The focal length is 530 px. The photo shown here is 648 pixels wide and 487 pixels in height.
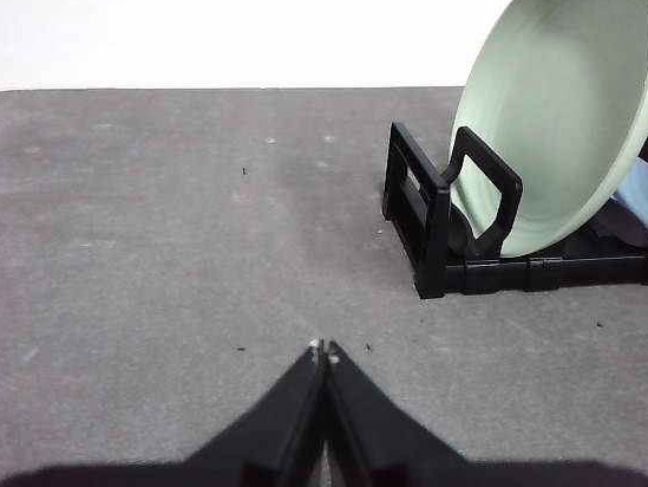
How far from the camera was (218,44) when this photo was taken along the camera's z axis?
693 mm

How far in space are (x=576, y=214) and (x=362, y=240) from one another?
15.2cm

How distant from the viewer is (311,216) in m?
0.43

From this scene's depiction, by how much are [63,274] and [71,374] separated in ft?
0.31

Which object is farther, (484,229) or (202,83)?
(202,83)

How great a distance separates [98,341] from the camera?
0.985ft

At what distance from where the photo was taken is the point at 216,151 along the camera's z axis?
0.53 m

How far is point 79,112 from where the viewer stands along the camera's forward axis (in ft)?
2.04

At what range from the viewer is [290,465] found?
0.268ft

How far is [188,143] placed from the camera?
1.807ft

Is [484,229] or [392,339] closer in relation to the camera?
[392,339]

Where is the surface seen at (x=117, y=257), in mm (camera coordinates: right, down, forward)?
(-143, 9, 372)

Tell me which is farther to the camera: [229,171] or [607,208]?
[229,171]

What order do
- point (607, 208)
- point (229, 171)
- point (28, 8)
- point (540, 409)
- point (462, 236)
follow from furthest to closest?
point (28, 8)
point (229, 171)
point (607, 208)
point (462, 236)
point (540, 409)

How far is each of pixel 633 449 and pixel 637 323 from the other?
10.1 cm

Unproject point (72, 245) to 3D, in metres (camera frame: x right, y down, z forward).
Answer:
(-0.179, 0.001, 0.384)

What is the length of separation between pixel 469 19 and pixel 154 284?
0.57 meters

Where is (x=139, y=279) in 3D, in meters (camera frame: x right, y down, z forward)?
(-0.120, 0.024, 0.350)

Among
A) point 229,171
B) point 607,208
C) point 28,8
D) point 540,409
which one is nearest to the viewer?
point 540,409

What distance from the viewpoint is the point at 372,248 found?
0.39 m

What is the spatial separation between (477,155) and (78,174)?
34.3cm

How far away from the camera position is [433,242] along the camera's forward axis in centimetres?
32.6

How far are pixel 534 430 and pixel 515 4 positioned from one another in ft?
0.99
